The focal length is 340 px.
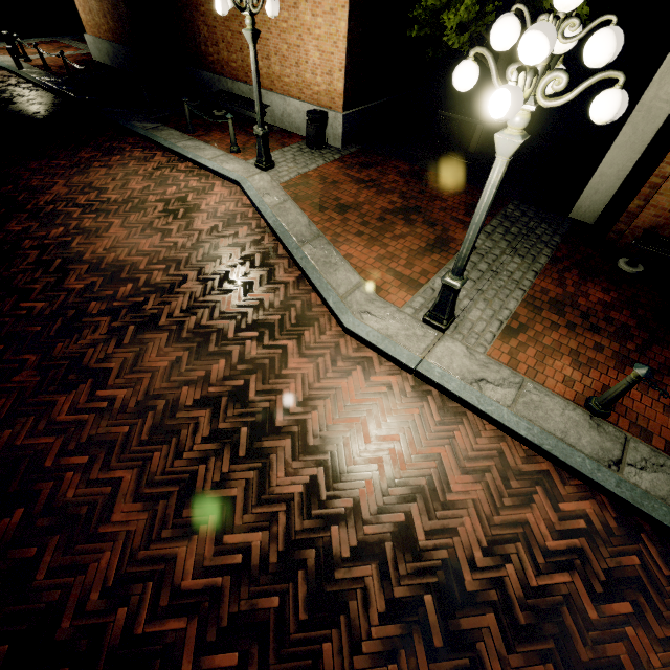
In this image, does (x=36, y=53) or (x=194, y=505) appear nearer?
(x=194, y=505)

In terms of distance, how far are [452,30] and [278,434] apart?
898 centimetres

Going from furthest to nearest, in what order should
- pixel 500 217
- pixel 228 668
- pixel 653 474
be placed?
pixel 500 217, pixel 653 474, pixel 228 668

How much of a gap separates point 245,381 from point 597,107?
4.48m

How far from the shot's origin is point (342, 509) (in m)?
3.49

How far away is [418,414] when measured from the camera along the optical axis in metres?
4.27

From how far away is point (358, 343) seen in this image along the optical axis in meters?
4.99

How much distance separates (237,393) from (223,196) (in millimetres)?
5380

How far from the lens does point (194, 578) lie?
3047 millimetres

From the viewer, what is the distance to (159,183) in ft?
26.2

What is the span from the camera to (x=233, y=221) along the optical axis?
7.05 meters

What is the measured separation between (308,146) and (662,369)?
9.28 m

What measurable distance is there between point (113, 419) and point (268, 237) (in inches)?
167

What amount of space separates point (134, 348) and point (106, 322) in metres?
0.75

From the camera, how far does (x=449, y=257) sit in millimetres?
6379

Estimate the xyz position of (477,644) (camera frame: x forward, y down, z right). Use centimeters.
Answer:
(285, 263, 121)

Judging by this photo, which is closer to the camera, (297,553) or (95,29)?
(297,553)

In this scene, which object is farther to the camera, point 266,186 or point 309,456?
point 266,186

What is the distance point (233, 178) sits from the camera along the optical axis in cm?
802

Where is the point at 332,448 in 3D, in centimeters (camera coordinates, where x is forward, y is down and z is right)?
(391, 133, -3)

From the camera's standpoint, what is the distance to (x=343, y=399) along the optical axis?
4.36m

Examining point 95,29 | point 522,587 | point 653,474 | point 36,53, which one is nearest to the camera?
point 522,587

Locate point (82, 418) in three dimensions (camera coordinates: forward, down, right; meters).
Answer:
(4.00, 0.99, -3.02)
